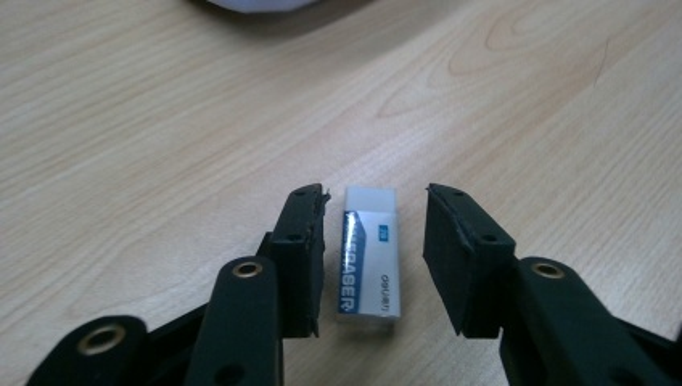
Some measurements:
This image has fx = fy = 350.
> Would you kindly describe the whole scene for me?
Two black gripper jaws with brass-coloured rings reach in from the bottom of the view, one on either side of a white eraser with a printed sleeve. The eraser rests on a pale wood-grain surface. At the top edge, part of a pale object is visible, with a shadow beneath it.
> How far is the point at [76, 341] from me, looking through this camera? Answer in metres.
0.053 meters.
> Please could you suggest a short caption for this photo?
Eraser between black gripper jaws
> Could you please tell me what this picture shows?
A white eraser in a blue and white sleeve lies on a light wood-grain surface between the two black jaws of a gripper.
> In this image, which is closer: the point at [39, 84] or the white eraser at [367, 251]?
The white eraser at [367, 251].
